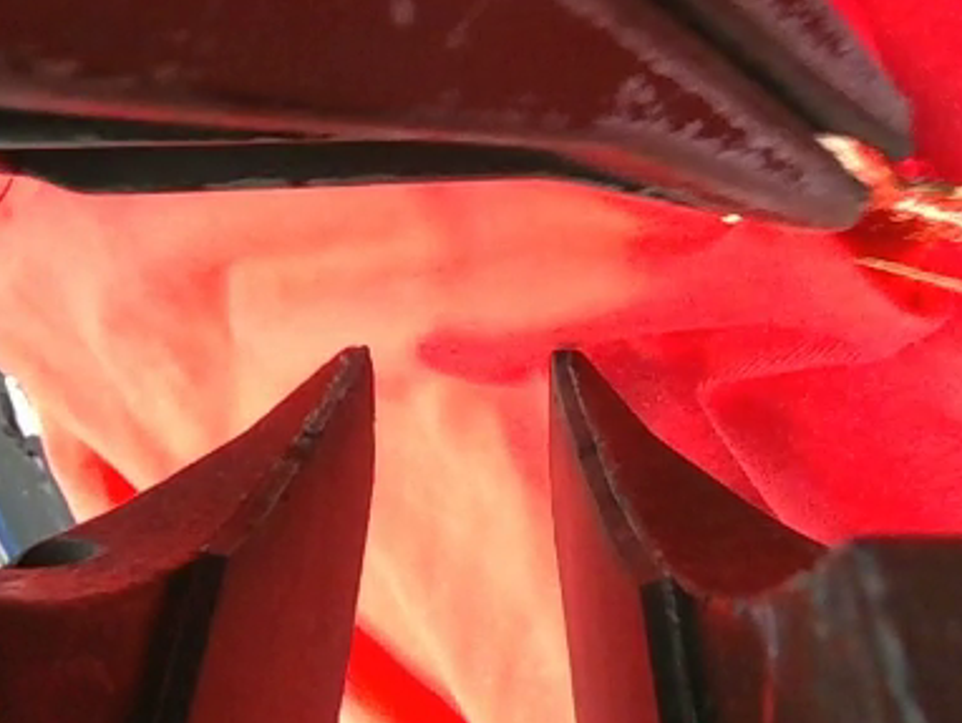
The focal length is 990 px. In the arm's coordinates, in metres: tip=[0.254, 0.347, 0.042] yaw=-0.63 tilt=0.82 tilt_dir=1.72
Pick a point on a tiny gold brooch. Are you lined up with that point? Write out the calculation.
Tiny gold brooch: at (960, 233)
Spot straight below the gripper: (528, 328)
Error right in the image ~ 0.066 m
Error up in the image ~ 0.036 m
Image right, in the arm's axes = (cos(yaw), sin(yaw)) = (cos(-0.63), sin(-0.63)) = (0.808, -0.589)
Image up, in the arm's axes = (-sin(yaw), cos(yaw)) = (0.589, 0.808)
Move = error right * image right + error up * image up = 0.066 * (0.808, -0.589) + 0.036 * (0.589, 0.808) = (0.075, -0.010) m
Target = tip + move = (0.254, 0.347) + (0.075, -0.010) = (0.329, 0.337) m
Distance to move = sqrt(0.075**2 + (-0.010)**2) = 0.076 m
Lined up (within 0.02 m)? 0.076 >= 0.02, so no
